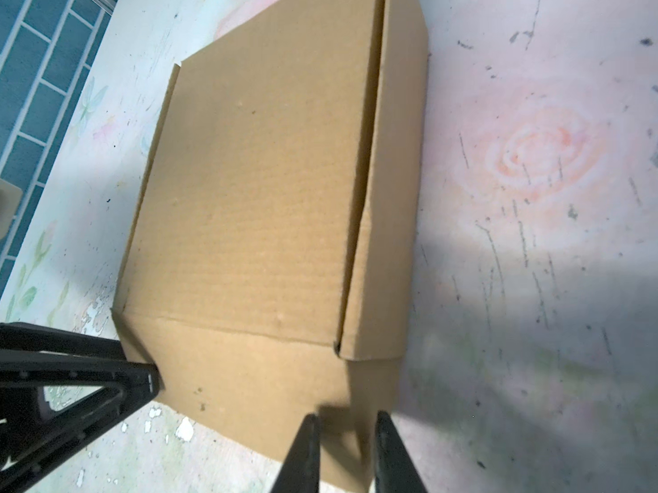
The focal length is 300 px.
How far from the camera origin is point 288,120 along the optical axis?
125 mm

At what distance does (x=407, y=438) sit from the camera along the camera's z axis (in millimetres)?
119

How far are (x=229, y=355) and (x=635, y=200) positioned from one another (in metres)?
0.154

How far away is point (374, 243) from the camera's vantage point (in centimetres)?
9.9

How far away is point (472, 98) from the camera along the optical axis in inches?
5.65

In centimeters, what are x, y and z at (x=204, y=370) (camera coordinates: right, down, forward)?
(-5.2, 4.9, 12.8)

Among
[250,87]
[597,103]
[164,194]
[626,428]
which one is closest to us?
[626,428]

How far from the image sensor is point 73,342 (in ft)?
0.566

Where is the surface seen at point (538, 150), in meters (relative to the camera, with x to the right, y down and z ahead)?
(0.086, -0.037, 0.121)

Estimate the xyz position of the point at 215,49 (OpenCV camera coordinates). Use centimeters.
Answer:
(-6.5, -10.6, 18.1)

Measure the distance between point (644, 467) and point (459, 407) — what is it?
5.2 cm

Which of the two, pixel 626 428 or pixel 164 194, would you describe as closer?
pixel 626 428

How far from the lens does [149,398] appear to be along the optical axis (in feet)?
0.487

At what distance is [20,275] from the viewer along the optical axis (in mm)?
466

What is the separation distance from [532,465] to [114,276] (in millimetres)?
343

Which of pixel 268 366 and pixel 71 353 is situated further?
pixel 71 353

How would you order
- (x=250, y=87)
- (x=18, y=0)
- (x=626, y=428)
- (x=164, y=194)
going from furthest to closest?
(x=18, y=0) > (x=164, y=194) > (x=250, y=87) > (x=626, y=428)

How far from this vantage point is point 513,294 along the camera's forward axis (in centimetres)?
11.2

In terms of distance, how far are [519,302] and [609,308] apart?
1.02 inches

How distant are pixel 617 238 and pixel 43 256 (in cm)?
58.8

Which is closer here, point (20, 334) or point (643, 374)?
point (643, 374)

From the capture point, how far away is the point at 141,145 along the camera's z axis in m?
0.345

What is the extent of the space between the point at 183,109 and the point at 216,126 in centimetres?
4.2
